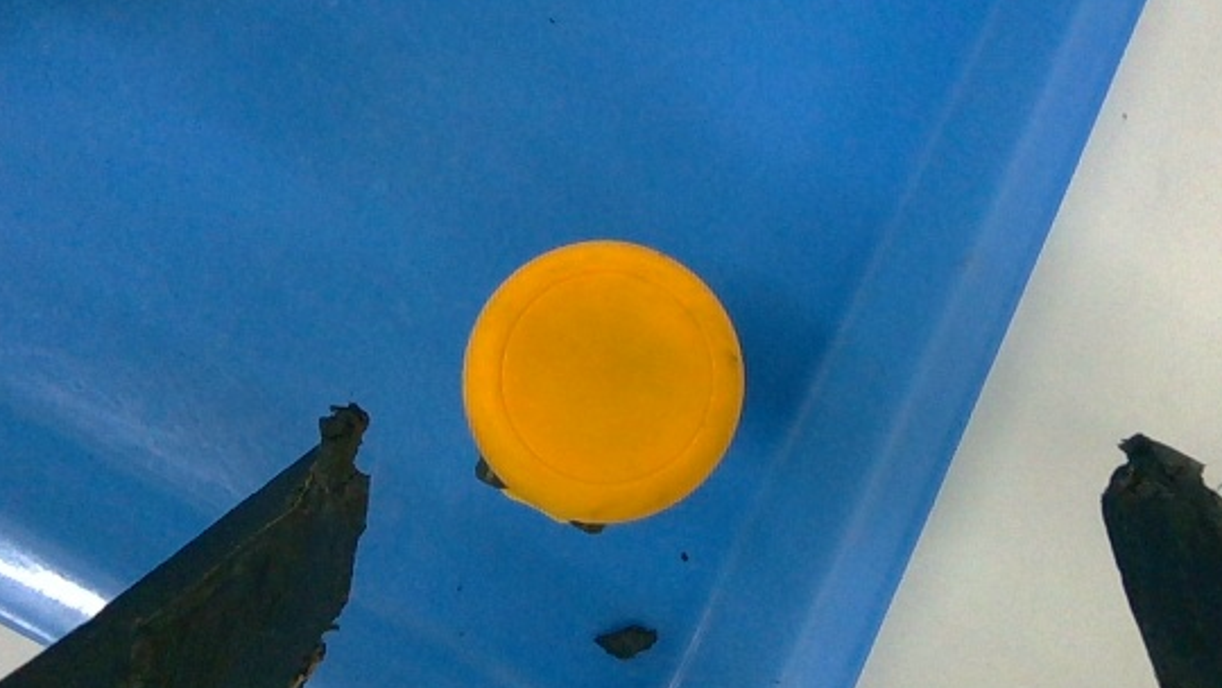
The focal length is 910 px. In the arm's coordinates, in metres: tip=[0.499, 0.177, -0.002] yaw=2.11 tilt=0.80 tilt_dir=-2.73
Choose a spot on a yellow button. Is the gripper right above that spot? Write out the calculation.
Yellow button: at (603, 379)
Going straight down, the gripper lands at: (703, 476)
Offset right in the image ≈ -0.013 m
Offset up in the image ≈ 0.013 m
Image right, in the arm's axes = (cos(yaw), sin(yaw)) = (cos(2.11), sin(2.11)) = (-0.513, 0.858)
Image up, in the arm's axes = (-sin(yaw), cos(yaw)) = (-0.858, -0.513)
Move = offset right × image right + offset up × image up = -0.013 × (-0.513, 0.858) + 0.013 × (-0.858, -0.513) = (-0.004, -0.018) m
Target = tip + move = (0.499, 0.177) + (-0.004, -0.018) = (0.495, 0.159) m
Length of the move = √((-0.004)² + (-0.018)²) = 0.018 m
Lined up (within 0.02 m)? 0.018 < 0.02, so yes
